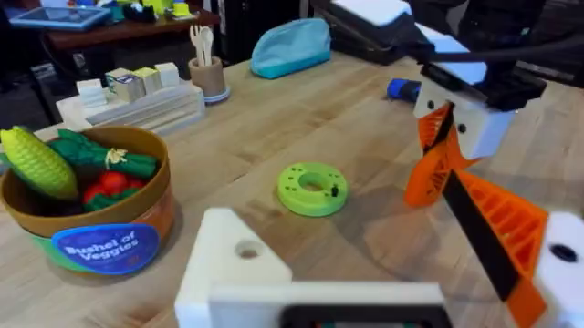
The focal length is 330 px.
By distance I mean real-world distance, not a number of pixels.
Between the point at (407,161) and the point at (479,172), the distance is 0.102 m.
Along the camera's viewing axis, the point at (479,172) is 0.481 m out.
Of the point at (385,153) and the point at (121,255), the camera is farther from the point at (385,153).
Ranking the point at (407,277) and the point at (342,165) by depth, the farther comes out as the point at (342,165).
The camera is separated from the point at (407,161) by 0.495 m.
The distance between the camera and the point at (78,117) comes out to 0.463 m.
